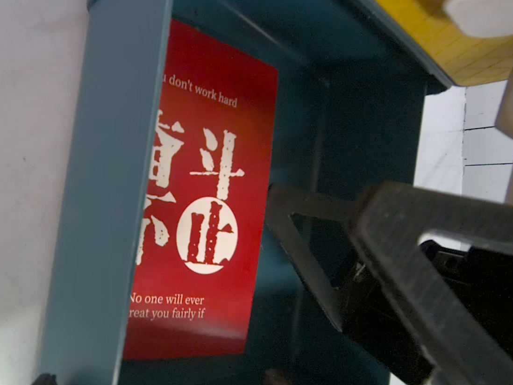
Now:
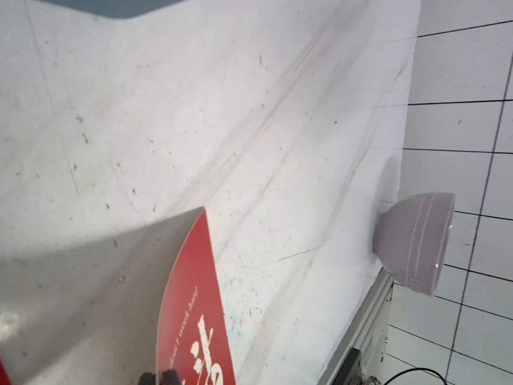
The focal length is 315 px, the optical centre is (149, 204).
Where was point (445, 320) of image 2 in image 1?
out of view
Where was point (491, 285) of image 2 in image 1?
out of view
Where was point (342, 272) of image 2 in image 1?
out of view
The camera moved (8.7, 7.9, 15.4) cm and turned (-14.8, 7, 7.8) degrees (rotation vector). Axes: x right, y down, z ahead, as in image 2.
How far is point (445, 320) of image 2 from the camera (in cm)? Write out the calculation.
Match in image 1: out of view, so can't triangulate
Depth ≈ 49.5 cm
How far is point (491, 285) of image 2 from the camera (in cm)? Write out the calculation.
Match in image 1: out of view, so can't triangulate
Depth ≈ 43.7 cm
